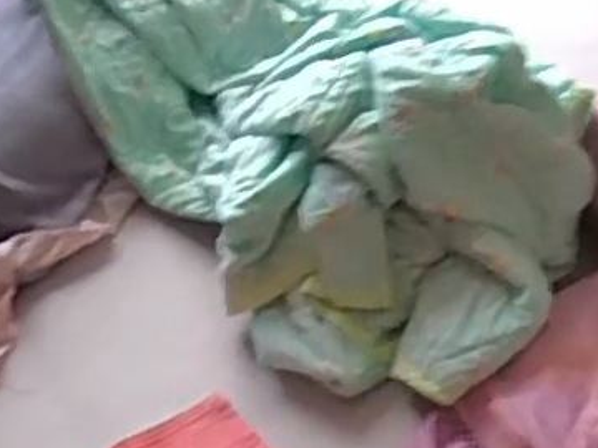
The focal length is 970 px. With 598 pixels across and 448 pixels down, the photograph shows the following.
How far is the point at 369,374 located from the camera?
0.781 meters

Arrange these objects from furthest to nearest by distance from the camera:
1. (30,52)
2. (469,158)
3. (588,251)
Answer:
(30,52) → (588,251) → (469,158)

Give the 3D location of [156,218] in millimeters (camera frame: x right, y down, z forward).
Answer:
(-141, -6, 959)

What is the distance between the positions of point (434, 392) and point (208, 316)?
8.72 inches

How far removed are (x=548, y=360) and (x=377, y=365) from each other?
134mm

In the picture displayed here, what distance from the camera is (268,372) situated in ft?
2.626

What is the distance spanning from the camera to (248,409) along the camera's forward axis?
0.781m

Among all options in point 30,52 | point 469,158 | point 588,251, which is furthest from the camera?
point 30,52

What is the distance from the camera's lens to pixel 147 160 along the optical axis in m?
0.985

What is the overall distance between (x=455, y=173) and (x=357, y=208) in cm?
9.1

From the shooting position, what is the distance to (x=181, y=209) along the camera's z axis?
944 millimetres

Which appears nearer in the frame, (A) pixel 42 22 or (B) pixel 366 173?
(B) pixel 366 173

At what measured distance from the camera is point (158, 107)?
101.3cm

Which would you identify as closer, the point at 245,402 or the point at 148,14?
the point at 245,402

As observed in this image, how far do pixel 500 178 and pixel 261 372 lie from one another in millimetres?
250

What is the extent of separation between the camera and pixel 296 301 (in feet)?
2.632

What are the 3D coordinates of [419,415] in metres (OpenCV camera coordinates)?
(0.093, 0.149, 0.755)

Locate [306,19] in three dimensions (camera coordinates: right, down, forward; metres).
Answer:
(0.008, -0.224, 1.053)

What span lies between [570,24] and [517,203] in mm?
1172

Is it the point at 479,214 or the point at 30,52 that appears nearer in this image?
the point at 479,214

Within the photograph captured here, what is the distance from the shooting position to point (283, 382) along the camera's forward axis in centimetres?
79.3

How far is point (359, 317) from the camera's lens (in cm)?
79.7

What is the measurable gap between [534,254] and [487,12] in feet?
3.346
